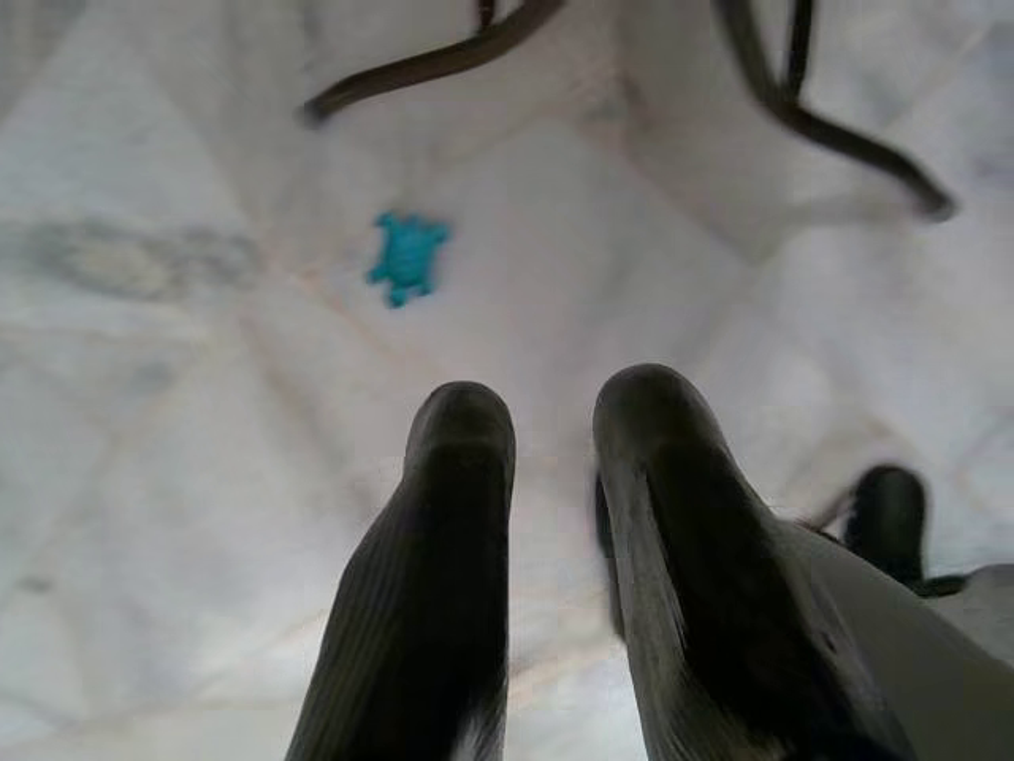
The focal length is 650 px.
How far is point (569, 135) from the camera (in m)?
0.627
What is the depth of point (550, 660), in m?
0.623
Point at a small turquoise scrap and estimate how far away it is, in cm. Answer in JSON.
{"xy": [406, 257], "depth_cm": 63.5}
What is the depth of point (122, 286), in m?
0.662
